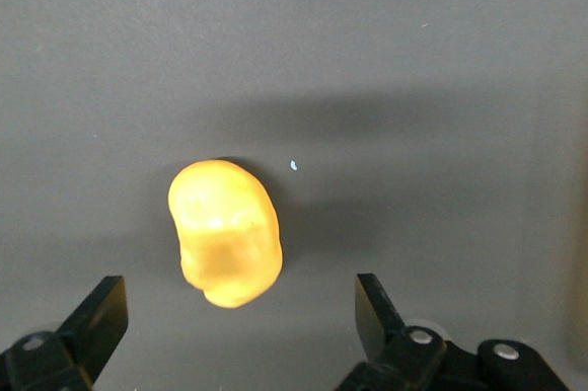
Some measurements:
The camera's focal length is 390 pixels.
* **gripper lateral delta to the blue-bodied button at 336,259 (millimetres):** not in frame
